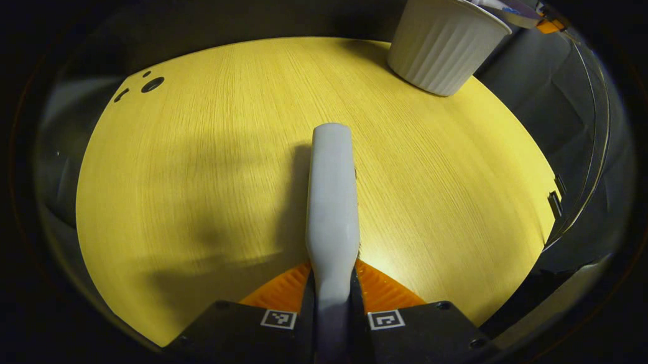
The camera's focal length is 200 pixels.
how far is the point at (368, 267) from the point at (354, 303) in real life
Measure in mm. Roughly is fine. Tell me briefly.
Looks like 43 millimeters.
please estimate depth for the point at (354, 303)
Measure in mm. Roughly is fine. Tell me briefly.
Looks like 87 millimeters.
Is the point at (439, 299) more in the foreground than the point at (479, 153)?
Yes
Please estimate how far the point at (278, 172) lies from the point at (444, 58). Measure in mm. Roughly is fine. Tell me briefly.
Looks like 339 millimeters.
